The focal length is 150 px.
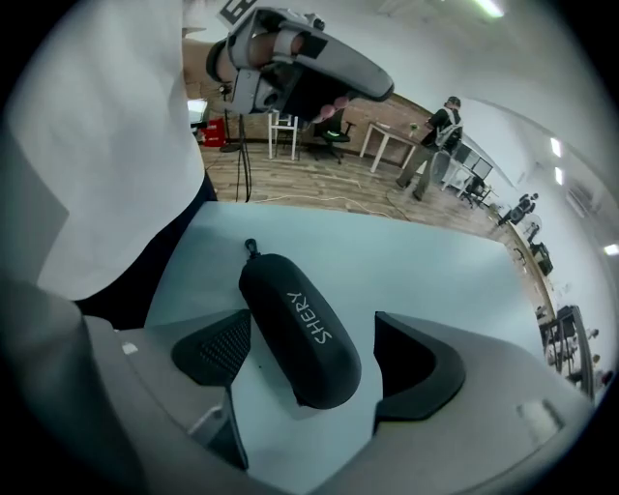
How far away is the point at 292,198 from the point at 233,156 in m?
1.53

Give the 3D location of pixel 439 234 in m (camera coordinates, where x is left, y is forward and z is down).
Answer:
(-0.322, 0.294, -0.019)

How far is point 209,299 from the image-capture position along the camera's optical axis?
150 mm

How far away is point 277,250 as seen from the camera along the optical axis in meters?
0.20

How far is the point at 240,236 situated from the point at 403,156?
367.5cm

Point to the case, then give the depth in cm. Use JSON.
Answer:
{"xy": [300, 329], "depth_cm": 9.9}

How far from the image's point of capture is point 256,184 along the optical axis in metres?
1.65

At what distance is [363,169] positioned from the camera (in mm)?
2313

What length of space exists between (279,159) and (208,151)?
4.813 ft

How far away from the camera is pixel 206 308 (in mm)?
142

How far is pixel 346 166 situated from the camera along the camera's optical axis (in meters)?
2.27

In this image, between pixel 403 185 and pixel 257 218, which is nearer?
pixel 257 218

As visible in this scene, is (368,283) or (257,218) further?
(257,218)

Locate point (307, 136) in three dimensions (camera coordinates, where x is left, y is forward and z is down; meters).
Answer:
(0.063, 2.404, -1.986)

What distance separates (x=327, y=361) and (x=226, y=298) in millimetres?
132

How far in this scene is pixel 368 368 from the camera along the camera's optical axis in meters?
0.13

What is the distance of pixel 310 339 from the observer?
0.310 feet

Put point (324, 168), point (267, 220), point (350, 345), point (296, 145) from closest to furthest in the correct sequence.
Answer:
point (350, 345), point (267, 220), point (324, 168), point (296, 145)
